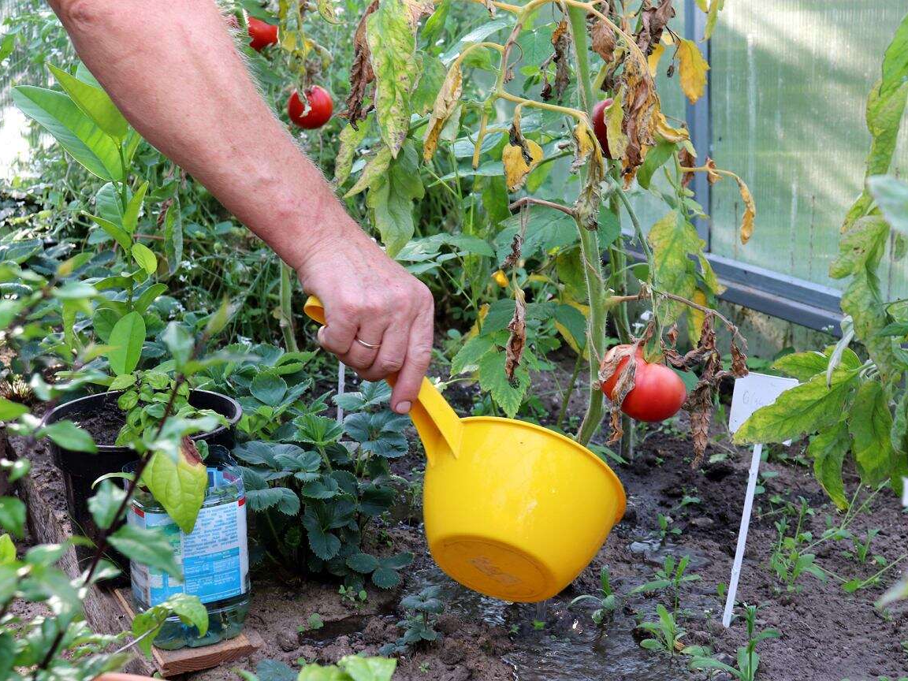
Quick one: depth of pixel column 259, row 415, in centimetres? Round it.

~171 cm.

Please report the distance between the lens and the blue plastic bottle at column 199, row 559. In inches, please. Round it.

~59 in.

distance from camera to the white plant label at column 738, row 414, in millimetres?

~1607 mm.

